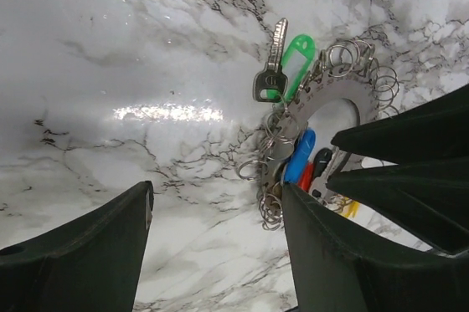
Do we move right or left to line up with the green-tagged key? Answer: right
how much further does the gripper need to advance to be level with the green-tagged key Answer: 0.111 m
